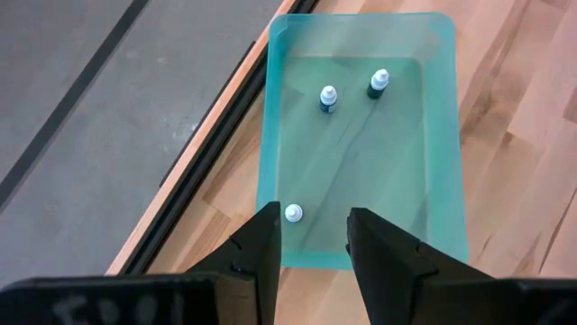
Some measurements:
> What is the Euclidean distance between the translucent teal plastic tray near x=433, y=143 and pixel x=556, y=72?
(1) 1 inch
(2) 7 inches
(3) 4 inches
(4) 2 inches
2
> How far is it from pixel x=427, y=235 over to pixel x=500, y=151?
(1) 5 inches
(2) 11 inches
(3) 2 inches
(4) 1 inch
1
> How far would I have to move to get from pixel x=517, y=181 to pixel x=470, y=41 in a straight line?
(1) 7 inches
(2) 13 inches
1
> the translucent teal plastic tray near x=433, y=143 or pixel x=102, y=75 nearer to camera
(1) pixel x=102, y=75
(2) the translucent teal plastic tray near x=433, y=143
2
